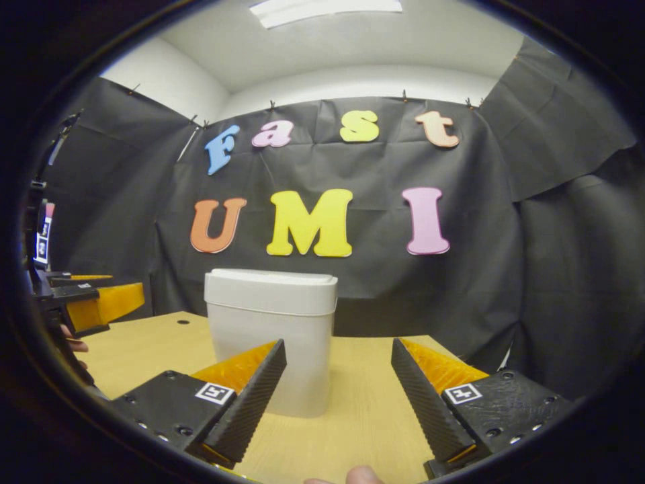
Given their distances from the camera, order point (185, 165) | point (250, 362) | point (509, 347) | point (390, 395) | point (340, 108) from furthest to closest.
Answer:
point (185, 165) > point (340, 108) > point (509, 347) > point (390, 395) > point (250, 362)

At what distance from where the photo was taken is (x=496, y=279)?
62.8 centimetres

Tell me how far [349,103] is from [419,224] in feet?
2.888

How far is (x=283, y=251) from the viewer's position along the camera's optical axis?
878mm

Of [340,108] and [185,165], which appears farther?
[185,165]

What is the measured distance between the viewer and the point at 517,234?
1.988ft

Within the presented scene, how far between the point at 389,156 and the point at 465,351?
1017 millimetres

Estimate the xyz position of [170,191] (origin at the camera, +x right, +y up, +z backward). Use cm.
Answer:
(-95.8, 36.4, -105.4)

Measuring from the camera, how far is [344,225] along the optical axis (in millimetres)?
845

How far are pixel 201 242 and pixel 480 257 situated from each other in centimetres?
125.5

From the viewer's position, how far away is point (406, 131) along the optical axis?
33.84 inches

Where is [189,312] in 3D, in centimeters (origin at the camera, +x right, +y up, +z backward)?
(-70.4, -39.9, -90.2)

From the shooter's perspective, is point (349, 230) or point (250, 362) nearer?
point (250, 362)

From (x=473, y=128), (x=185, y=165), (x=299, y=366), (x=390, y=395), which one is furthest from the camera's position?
(x=185, y=165)

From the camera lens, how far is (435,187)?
2.507 feet

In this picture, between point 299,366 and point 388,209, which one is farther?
point 388,209

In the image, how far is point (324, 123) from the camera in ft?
3.188

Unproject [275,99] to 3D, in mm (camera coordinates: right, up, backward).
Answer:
(-377, 1197, -1226)

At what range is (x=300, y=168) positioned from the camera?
36.95 inches

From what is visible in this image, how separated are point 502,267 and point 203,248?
1337 mm

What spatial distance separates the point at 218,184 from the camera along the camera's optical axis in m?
1.018

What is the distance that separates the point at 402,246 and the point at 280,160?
72.3cm

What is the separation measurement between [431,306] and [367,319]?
0.846ft
